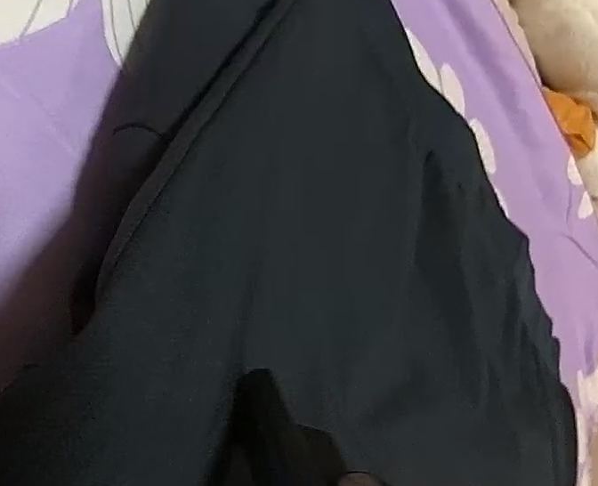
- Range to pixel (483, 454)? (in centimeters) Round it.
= 24
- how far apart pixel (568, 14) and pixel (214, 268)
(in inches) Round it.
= 28
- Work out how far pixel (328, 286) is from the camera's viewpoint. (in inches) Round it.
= 7
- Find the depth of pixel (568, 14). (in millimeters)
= 640
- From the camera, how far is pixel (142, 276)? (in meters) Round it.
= 0.12
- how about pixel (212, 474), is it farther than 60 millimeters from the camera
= Yes
